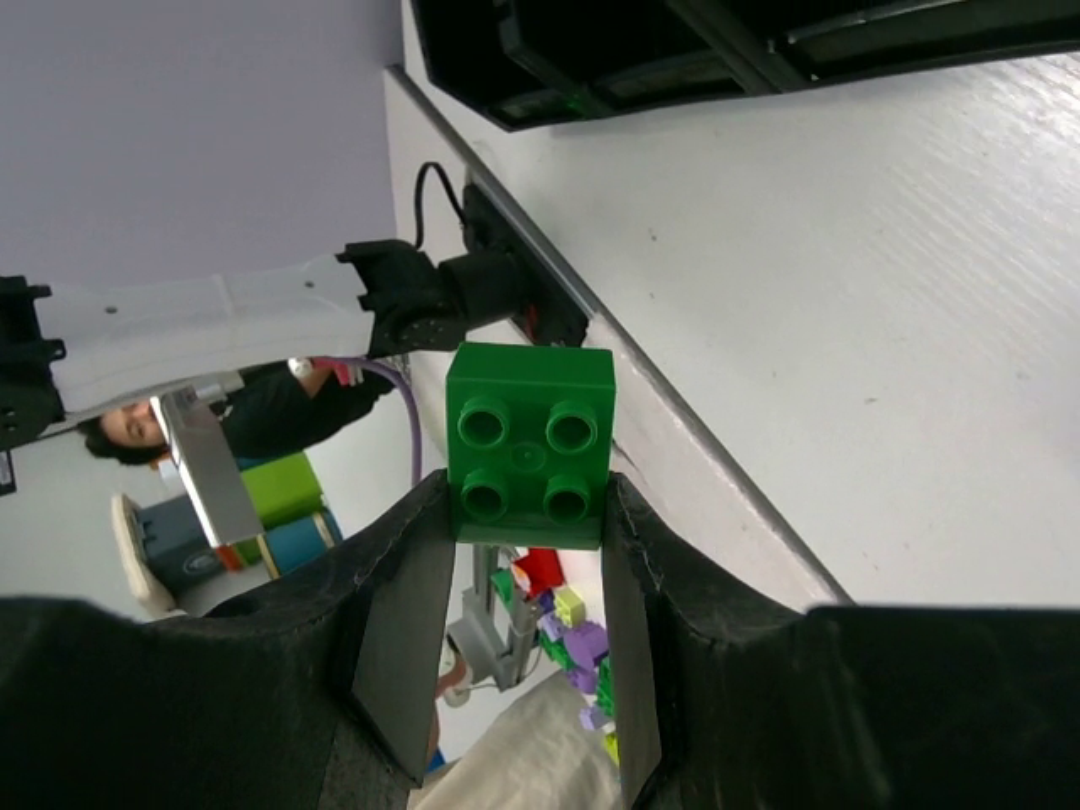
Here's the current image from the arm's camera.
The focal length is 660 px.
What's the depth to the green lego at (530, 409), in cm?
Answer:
About 13 centimeters.
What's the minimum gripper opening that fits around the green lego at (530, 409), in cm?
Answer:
It measures about 3 centimeters.
